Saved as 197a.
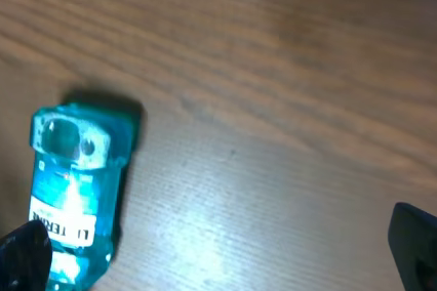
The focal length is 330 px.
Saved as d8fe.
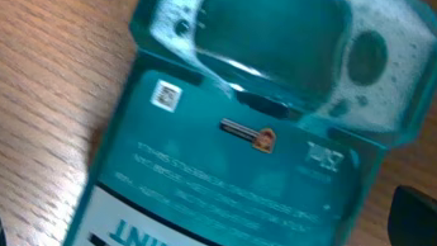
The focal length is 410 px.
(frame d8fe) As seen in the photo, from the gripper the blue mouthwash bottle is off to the right.
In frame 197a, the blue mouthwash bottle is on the left.
